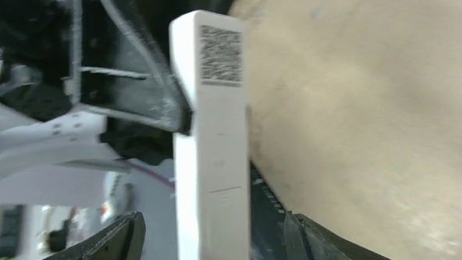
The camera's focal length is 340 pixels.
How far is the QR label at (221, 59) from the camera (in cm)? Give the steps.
Physical span ~ 2.7 cm
Endpoints: (221, 29), (221, 85)
Span in pixels = 85 - 29 = 56 px
Distance from the camera = focal length * physical span / span in pixels = 340 * 2.7 / 56 = 16.4 cm
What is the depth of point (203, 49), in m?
0.159
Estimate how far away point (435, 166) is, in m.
0.235
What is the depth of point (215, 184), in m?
0.168
